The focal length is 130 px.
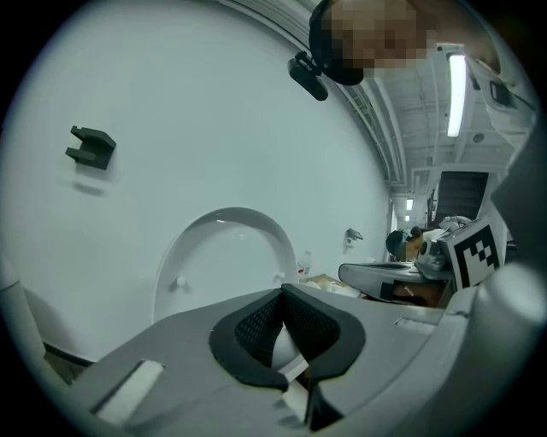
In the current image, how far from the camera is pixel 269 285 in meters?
0.331

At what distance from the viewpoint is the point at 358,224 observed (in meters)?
1.306

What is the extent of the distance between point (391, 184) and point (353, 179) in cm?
240.3

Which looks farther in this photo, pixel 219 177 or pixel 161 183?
pixel 219 177

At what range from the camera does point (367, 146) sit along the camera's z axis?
155.7cm

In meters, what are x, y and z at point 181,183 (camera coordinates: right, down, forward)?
(-0.323, -0.122, 0.378)

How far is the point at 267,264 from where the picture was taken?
33.4cm

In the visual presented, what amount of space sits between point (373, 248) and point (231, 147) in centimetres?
247.1

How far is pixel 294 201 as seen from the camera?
68.6 centimetres

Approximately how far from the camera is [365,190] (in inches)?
56.16

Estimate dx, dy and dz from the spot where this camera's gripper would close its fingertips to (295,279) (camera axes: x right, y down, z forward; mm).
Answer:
(49, 126, 244)

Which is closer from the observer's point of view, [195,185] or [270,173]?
[195,185]

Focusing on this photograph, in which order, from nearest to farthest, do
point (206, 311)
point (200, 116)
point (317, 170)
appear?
point (206, 311)
point (200, 116)
point (317, 170)

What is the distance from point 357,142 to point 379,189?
1.260 m

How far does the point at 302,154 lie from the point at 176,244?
754mm

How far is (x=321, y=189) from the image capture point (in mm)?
833

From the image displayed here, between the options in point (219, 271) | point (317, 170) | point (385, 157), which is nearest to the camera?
point (219, 271)

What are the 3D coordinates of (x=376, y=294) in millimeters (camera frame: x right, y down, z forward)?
(110, 83, 107)

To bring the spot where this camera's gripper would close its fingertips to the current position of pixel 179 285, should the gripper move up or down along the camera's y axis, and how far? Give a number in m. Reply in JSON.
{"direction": "down", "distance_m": 0.070}

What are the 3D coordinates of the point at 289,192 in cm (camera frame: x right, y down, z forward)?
(7.1, -13.5, 66.2)

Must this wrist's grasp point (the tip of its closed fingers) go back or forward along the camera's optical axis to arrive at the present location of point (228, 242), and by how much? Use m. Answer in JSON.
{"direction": "forward", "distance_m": 0.161}

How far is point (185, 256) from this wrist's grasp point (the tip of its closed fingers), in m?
0.199

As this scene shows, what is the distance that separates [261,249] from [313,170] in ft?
2.138

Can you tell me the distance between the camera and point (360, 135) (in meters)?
1.362

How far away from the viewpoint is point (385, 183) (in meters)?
2.441

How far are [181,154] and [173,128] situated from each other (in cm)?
11.2

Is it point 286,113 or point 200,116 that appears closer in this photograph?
point 200,116
